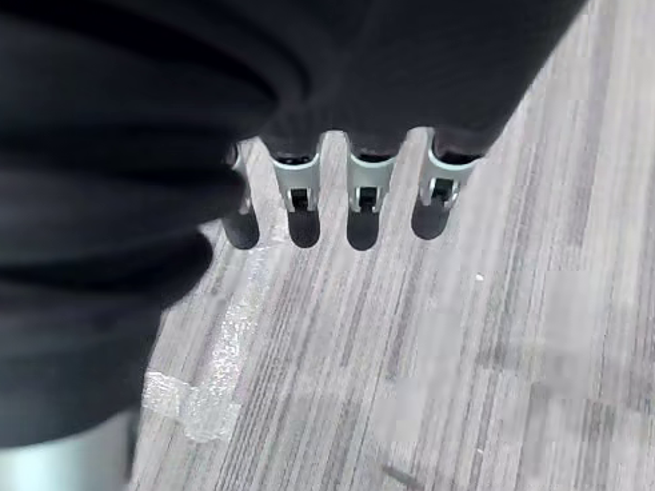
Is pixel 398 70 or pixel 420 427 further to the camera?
pixel 420 427

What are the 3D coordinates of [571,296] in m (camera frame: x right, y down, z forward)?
(0.349, 0.075, 0.615)

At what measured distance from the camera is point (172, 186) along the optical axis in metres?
0.061

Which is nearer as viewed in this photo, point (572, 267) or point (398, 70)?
point (398, 70)

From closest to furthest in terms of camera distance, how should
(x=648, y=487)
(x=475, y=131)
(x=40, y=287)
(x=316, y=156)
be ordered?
(x=40, y=287) → (x=475, y=131) → (x=316, y=156) → (x=648, y=487)

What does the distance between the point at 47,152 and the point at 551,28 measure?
74mm

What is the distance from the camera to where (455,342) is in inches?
23.21

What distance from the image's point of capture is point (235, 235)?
0.743 ft

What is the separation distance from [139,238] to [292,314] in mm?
574

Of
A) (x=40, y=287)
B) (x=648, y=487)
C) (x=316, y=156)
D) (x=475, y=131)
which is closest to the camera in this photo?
(x=40, y=287)

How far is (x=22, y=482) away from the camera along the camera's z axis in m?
0.103

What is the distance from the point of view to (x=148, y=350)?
3.57 inches

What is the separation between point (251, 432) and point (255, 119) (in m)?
0.604

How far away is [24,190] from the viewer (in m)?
0.049

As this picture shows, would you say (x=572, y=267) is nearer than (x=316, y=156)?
No

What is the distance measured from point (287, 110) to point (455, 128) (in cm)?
4.5

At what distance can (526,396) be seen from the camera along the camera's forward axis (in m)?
0.578

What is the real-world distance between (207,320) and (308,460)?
25.4 cm

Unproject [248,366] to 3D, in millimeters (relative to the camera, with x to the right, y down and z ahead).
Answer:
(-117, 180, 614)

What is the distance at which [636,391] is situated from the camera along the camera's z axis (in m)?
0.566

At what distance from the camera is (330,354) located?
601mm

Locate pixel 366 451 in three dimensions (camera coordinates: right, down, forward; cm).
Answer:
(5.2, 28.0, 56.0)

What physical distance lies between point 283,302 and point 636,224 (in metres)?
0.530
